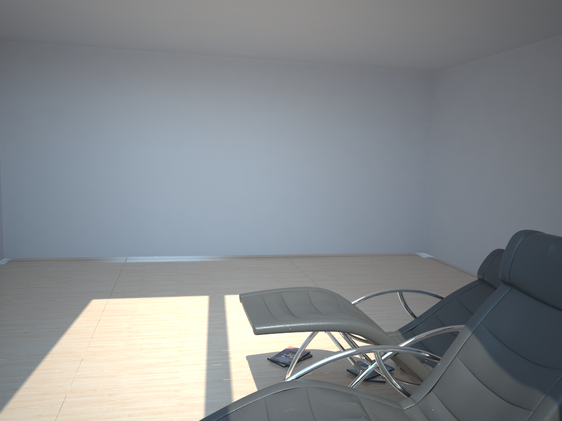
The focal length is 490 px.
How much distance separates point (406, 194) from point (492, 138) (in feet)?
5.92

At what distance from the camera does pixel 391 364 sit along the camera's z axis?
3.75m

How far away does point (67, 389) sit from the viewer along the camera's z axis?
321 centimetres

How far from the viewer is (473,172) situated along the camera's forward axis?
670 centimetres

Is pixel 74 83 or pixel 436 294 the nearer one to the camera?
pixel 436 294

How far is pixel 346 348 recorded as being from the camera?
404cm

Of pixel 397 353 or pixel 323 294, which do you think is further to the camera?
pixel 323 294

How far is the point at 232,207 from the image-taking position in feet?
23.8

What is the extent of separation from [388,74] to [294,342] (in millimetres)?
4922

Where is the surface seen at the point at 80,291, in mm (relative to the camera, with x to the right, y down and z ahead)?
(-2219, 898, 5399)

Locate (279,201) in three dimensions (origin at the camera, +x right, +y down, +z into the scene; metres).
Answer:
(-0.02, -0.14, 7.39)

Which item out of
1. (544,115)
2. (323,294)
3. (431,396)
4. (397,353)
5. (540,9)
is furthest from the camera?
(544,115)

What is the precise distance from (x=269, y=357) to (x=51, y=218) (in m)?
4.36

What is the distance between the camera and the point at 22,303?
491 centimetres

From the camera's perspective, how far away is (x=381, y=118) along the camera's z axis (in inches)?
298

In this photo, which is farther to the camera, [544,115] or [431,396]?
[544,115]

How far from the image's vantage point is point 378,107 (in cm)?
754

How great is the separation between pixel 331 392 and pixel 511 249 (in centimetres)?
112

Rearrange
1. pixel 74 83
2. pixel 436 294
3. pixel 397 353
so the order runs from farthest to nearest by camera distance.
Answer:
pixel 74 83
pixel 436 294
pixel 397 353

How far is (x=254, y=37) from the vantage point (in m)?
5.73

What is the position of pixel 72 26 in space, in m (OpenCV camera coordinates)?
(-2.34, -2.07, 5.46)

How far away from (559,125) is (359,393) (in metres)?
4.30

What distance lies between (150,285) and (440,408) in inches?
163
